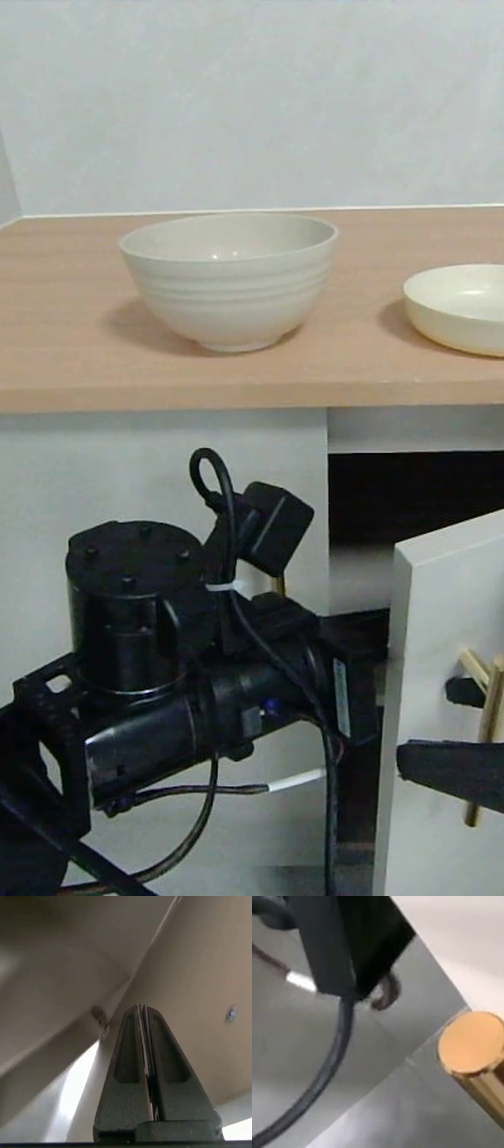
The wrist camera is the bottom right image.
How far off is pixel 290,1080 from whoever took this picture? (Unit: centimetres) 92.2 cm
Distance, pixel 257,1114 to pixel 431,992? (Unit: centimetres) 37.9 cm
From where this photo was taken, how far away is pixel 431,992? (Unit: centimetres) 90.9 cm
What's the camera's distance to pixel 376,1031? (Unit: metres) 0.928 m
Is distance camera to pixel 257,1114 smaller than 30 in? no
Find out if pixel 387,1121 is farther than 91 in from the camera no
